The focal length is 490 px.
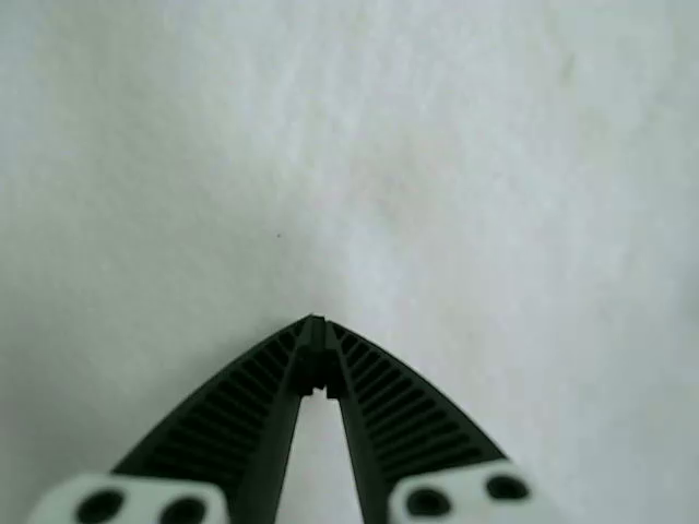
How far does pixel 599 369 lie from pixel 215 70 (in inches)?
5.04

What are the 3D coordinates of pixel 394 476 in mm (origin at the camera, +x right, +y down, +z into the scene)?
(7, 34, 79)

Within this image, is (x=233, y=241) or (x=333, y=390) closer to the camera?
(x=333, y=390)

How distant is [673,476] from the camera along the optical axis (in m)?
0.128

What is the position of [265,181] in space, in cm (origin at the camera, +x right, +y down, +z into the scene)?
(-2.2, -2.2, 13.3)

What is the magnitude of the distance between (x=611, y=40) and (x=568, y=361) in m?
0.081

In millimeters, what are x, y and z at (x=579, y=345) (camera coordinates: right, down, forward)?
(60, 21, 128)

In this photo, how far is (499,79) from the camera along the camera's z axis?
126mm

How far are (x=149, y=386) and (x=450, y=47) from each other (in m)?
0.123

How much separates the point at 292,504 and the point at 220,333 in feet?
0.171

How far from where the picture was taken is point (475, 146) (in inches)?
5.02

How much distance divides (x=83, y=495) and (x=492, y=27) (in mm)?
131

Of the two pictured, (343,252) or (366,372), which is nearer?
(366,372)

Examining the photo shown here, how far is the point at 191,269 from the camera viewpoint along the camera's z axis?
13.7 cm

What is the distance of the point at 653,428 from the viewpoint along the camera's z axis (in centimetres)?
12.7

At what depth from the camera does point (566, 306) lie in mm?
128

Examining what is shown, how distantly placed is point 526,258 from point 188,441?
9.1 centimetres

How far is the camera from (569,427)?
0.425 feet

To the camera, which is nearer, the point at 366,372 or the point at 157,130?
the point at 366,372

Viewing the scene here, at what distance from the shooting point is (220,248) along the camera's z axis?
0.446ft

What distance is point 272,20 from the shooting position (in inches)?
5.14
